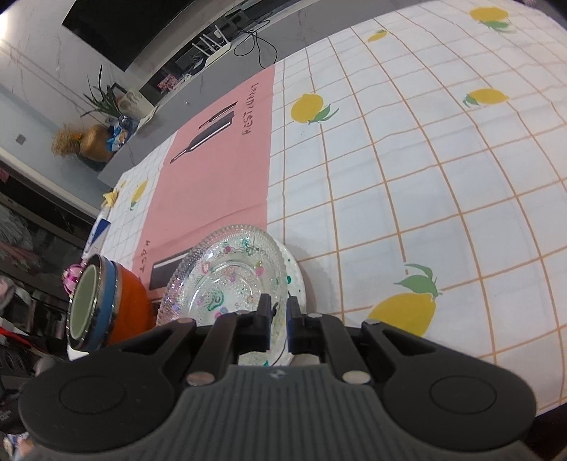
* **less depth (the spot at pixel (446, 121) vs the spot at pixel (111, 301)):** the spot at pixel (446, 121)
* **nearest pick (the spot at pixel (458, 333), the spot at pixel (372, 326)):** the spot at pixel (372, 326)
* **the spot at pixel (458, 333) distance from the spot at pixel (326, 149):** 8.1 inches
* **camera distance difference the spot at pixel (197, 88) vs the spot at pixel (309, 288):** 46.0 inches
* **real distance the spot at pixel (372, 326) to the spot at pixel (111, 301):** 10.6 inches
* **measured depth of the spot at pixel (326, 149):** 10.1 inches
